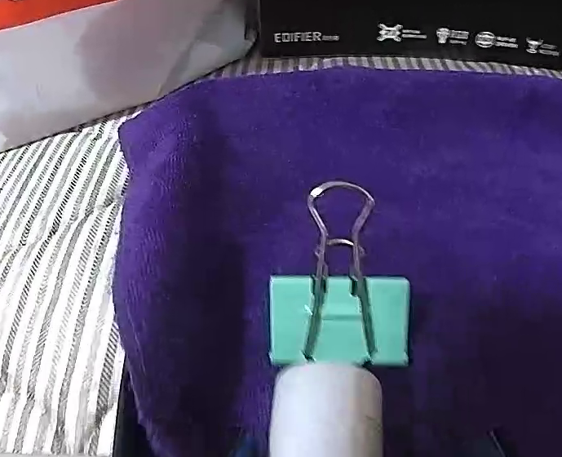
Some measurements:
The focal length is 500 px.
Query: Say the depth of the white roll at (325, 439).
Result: 10.5 centimeters
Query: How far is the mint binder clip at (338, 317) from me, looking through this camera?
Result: 14.5 centimeters
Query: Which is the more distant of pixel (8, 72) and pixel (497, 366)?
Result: Pixel (8, 72)
